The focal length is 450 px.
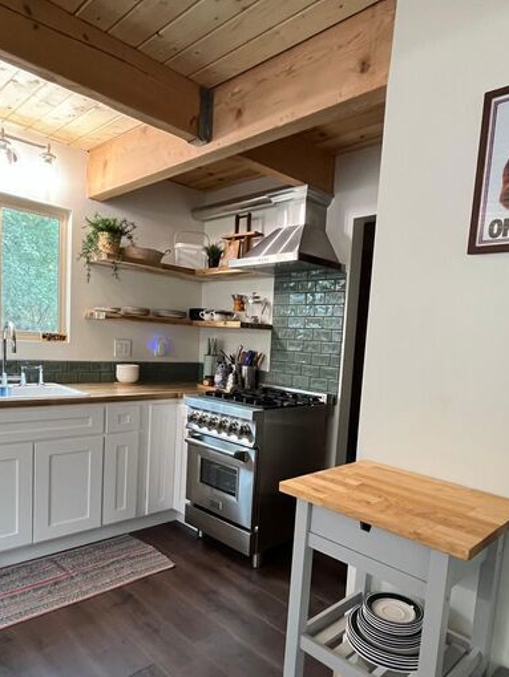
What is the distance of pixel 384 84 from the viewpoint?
166 centimetres

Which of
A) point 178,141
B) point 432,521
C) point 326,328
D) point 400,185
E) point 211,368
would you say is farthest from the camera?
point 211,368

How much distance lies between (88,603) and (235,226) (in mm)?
2657

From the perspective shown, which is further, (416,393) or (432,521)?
(416,393)

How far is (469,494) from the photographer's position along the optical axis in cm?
126

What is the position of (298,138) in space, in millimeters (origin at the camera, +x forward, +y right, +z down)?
(2832, 268, -1165)

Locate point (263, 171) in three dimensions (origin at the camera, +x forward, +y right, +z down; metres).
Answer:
(2.84, 0.06, -0.98)

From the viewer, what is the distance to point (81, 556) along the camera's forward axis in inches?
101

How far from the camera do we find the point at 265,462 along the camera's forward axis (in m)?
2.54

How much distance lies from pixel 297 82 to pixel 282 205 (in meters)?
1.21

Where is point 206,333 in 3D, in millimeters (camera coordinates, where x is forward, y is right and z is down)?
(3945, -403, -20)

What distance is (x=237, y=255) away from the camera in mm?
3416

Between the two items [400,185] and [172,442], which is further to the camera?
[172,442]

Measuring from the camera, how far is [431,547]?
36.9 inches

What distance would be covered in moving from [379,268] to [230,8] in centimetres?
107

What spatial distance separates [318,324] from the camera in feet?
10.0

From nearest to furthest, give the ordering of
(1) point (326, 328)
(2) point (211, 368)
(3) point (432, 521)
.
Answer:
(3) point (432, 521), (1) point (326, 328), (2) point (211, 368)

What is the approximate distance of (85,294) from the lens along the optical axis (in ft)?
11.0

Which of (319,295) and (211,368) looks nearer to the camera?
(319,295)

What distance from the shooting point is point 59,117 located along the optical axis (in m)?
2.84

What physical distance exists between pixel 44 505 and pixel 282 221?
227cm

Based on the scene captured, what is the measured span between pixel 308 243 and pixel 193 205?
1501mm

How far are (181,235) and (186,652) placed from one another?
9.82 ft
